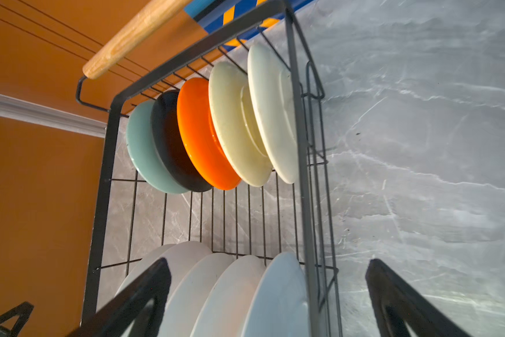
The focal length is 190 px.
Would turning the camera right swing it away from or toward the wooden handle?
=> Away from
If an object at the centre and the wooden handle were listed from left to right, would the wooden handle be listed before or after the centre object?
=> Before
